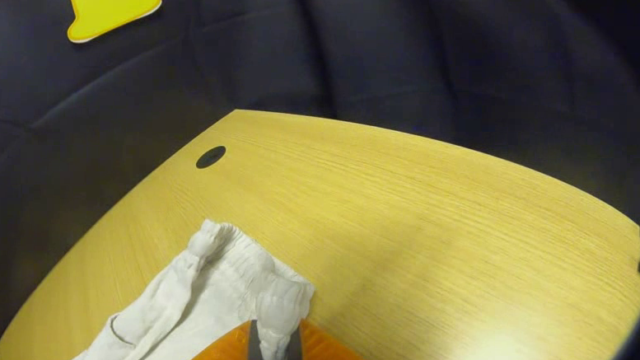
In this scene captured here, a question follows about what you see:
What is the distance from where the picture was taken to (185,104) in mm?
457

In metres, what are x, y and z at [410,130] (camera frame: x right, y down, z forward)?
(0.215, -0.134, 0.589)

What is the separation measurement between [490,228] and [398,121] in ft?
1.47

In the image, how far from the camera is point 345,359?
0.08m

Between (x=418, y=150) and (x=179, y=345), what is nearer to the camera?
(x=179, y=345)

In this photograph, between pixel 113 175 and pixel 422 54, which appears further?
pixel 422 54

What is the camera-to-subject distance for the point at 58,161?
10.82 inches

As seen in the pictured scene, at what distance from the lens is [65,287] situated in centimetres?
23.9

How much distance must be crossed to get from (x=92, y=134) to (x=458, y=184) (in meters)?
0.52

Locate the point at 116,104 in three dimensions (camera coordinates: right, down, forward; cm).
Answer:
(-33.6, -16.5, 33.8)

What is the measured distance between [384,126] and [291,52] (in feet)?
0.90

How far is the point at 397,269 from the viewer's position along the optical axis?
17.2 cm

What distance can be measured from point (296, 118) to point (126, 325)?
1.293ft

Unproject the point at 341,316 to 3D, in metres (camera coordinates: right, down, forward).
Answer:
(0.018, 0.101, 0.154)

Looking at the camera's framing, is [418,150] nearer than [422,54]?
Yes

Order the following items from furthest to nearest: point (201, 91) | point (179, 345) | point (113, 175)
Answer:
point (201, 91) → point (113, 175) → point (179, 345)

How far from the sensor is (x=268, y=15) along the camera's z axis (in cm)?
44.8

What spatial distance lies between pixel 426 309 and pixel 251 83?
0.56 meters

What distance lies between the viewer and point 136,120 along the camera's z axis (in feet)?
1.26

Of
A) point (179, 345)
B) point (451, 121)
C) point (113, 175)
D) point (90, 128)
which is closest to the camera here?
point (179, 345)

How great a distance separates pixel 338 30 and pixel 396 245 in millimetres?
486

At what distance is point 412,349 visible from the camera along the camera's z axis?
122 millimetres

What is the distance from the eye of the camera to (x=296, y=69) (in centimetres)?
52.7
